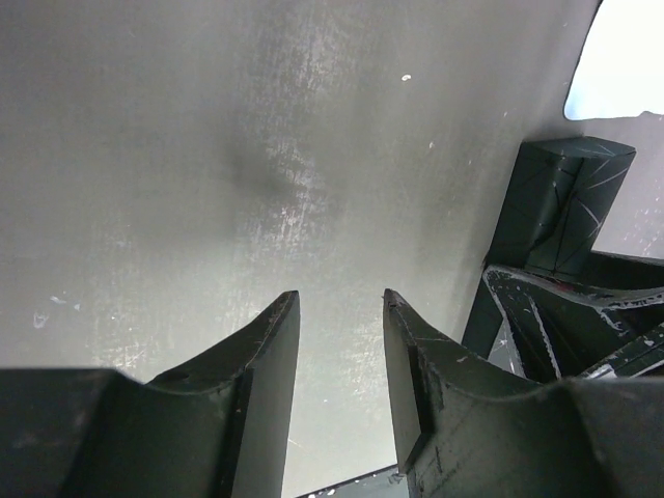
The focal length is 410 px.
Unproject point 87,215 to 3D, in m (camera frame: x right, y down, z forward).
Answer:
(-0.085, -0.012, 0.136)

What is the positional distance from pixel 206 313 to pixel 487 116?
15.8 centimetres

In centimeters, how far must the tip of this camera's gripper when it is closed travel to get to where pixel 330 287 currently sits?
5.3

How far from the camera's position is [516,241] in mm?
225

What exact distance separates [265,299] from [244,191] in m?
0.055

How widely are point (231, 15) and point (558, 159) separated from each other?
159 mm

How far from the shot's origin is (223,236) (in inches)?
6.39

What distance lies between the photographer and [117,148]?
0.427 ft

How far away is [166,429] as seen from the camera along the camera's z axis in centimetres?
4.6

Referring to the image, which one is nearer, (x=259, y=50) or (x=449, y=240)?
(x=259, y=50)

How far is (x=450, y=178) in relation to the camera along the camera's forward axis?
0.201 meters

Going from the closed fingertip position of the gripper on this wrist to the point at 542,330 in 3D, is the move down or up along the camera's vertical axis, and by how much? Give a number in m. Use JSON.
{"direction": "down", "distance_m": 0.021}

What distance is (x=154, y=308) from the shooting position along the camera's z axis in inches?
6.48

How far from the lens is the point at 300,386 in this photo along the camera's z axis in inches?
9.01

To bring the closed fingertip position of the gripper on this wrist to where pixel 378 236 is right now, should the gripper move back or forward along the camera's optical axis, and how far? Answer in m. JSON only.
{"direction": "forward", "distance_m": 0.050}

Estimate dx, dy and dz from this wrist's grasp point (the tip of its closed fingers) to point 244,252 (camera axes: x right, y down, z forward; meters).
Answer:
(-0.040, -0.018, 0.021)

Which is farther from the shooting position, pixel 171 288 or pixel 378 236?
pixel 378 236

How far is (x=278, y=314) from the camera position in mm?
117

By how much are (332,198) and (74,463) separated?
5.98 inches

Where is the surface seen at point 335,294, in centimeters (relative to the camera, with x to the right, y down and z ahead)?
(-0.1, 2.3, 20.6)

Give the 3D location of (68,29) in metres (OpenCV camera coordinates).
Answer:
(-0.074, -0.061, 0.110)

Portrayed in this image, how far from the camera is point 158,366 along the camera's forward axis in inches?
7.07

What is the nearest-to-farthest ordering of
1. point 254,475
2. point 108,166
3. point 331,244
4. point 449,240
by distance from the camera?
point 254,475, point 108,166, point 331,244, point 449,240

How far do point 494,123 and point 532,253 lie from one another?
2.90 inches

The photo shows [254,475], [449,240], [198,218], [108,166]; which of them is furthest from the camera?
[449,240]

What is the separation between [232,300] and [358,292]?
0.217 ft

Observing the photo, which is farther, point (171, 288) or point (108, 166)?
point (171, 288)
